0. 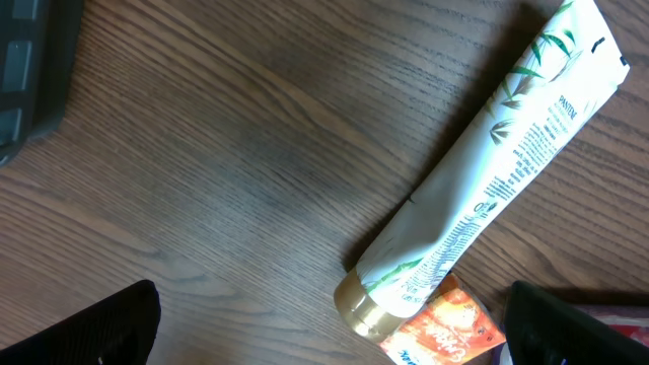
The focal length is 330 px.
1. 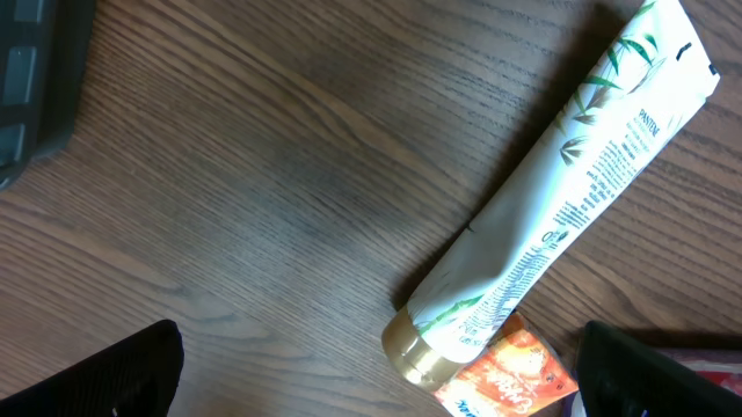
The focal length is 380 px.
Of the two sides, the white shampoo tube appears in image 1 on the right.
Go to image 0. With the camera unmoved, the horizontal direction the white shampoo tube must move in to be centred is left.
